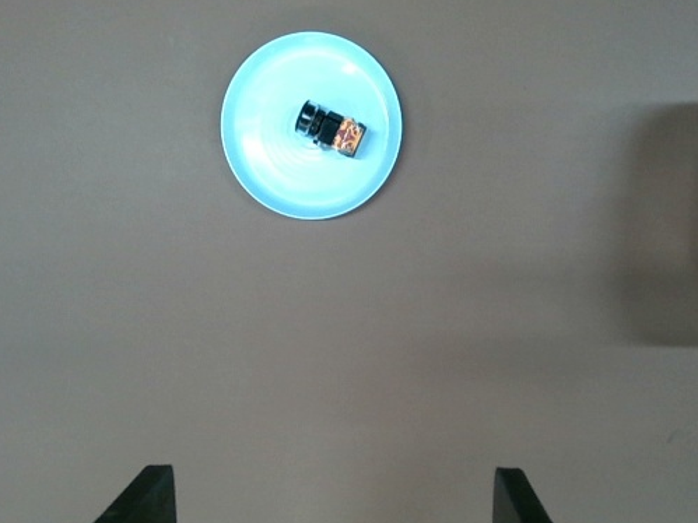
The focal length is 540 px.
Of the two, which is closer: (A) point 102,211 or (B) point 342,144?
(B) point 342,144

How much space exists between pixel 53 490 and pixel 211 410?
0.225 m

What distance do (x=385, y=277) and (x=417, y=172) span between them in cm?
11.7

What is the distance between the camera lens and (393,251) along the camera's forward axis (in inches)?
23.15

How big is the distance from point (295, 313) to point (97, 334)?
22.9 centimetres

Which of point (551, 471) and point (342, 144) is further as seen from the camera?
point (551, 471)

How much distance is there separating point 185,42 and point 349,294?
0.313m

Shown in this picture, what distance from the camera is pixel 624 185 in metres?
0.564

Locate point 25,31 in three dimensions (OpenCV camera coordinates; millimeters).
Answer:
(-336, -239, 587)

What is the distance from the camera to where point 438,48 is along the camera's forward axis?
56.2 cm

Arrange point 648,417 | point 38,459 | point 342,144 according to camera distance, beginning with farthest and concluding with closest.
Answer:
1. point 38,459
2. point 648,417
3. point 342,144

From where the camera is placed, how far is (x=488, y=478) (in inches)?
23.99

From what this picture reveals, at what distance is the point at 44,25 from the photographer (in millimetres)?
585

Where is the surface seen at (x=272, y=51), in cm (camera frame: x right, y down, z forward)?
(-7.7, -21.1, 56.0)

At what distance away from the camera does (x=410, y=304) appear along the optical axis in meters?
0.593

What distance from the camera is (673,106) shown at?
0.552 meters

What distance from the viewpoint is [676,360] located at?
22.85 inches

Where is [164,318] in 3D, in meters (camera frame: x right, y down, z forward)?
(-0.207, 0.064, 0.612)

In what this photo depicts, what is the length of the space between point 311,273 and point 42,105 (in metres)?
0.336

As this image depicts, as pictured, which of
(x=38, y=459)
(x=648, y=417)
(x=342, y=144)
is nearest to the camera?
(x=342, y=144)

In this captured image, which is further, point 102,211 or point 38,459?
point 38,459

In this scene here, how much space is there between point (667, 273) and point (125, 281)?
59.5 cm

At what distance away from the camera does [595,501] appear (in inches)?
23.80
